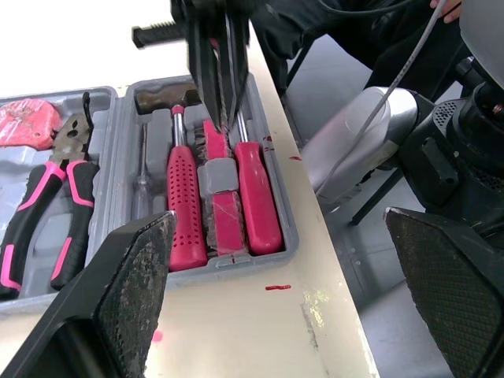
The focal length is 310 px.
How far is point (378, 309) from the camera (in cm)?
31.4
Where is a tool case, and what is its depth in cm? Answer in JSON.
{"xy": [114, 147], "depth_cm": 23.5}
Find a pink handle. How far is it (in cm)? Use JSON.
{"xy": [261, 220], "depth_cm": 19.7}
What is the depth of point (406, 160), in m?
0.350
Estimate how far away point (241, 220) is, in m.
0.203
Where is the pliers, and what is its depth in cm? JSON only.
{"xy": [68, 161], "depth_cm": 23.4}
